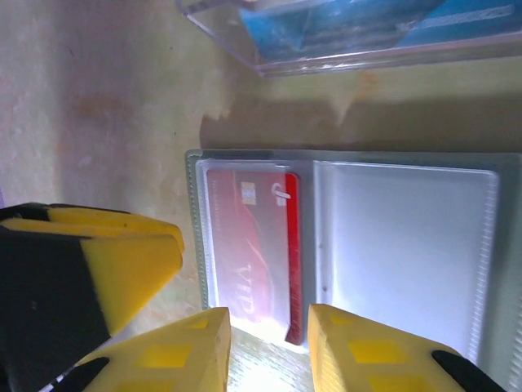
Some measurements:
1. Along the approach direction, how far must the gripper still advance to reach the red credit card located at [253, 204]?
6.8 centimetres
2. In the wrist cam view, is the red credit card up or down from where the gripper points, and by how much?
0.5 centimetres up
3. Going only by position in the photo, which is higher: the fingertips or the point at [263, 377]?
the fingertips
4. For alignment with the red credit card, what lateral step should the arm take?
0.7 centimetres to the left
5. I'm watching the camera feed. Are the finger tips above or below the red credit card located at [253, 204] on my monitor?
below
